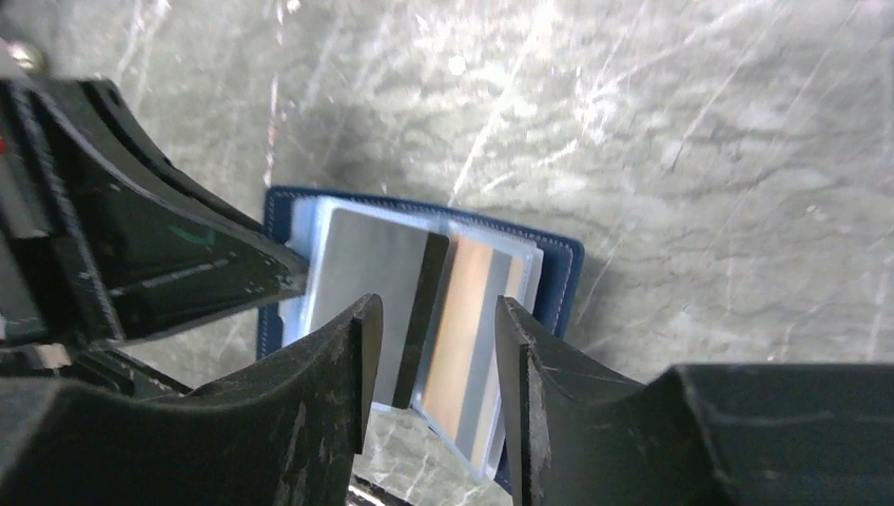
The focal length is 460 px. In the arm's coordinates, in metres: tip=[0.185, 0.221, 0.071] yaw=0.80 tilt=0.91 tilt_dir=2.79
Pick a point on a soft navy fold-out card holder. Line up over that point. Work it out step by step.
Soft navy fold-out card holder: at (563, 250)
Going straight down, the gripper lands at: (510, 283)
Error right in the image ~ 0.028 m
Error up in the image ~ 0.017 m
Image right, in the arm's axes = (cos(yaw), sin(yaw)) = (cos(0.80), sin(0.80)) = (0.697, 0.717)
Image up, in the arm's axes = (-sin(yaw), cos(yaw)) = (-0.717, 0.697)
Move = error right * image right + error up * image up = 0.028 * (0.697, 0.717) + 0.017 * (-0.717, 0.697) = (0.007, 0.032) m
Target = tip + move = (0.185, 0.221) + (0.007, 0.032) = (0.192, 0.253) m
Length of the move = sqrt(0.007**2 + 0.032**2) = 0.033 m
Lined up to begin with (within 0.02 m)? 0.033 >= 0.02, so no
